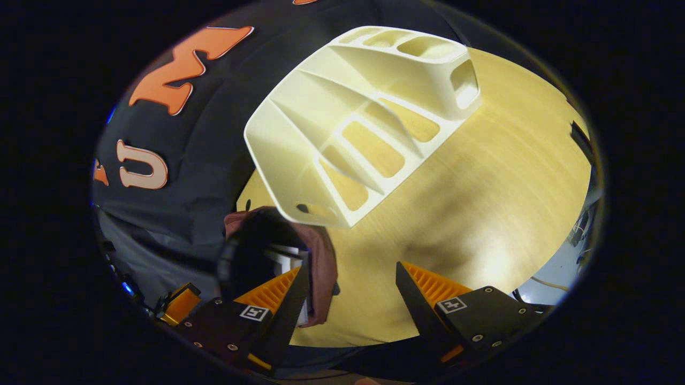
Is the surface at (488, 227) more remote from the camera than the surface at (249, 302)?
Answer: yes
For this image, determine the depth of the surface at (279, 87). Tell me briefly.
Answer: About 23.2 centimeters from the camera.
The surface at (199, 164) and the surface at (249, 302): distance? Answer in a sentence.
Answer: I get 60.1 centimeters.
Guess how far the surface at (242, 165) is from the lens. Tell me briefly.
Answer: 56.8 centimeters.
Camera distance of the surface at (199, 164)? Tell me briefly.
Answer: Maybe 43.0 centimeters.
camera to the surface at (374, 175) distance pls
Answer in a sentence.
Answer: The surface at (374, 175) sits about 27.4 centimeters away.
